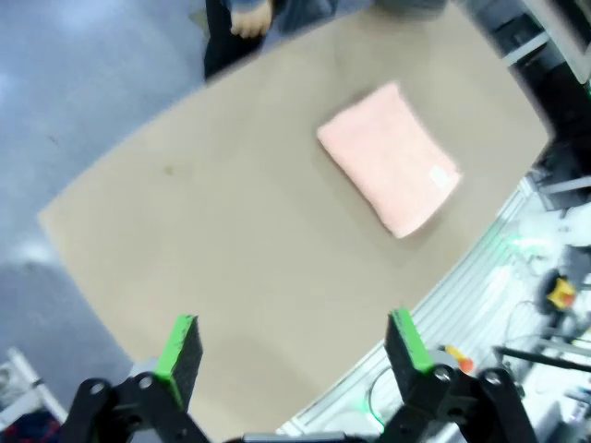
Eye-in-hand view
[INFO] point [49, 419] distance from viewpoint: 109 centimeters
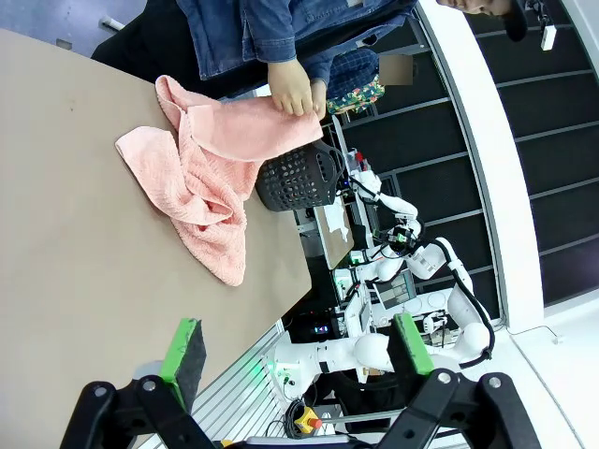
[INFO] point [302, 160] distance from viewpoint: 92 centimeters
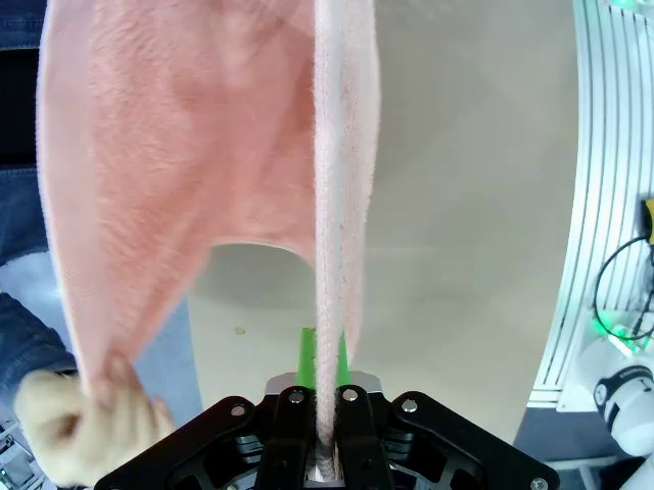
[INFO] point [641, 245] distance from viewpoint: 53 centimeters
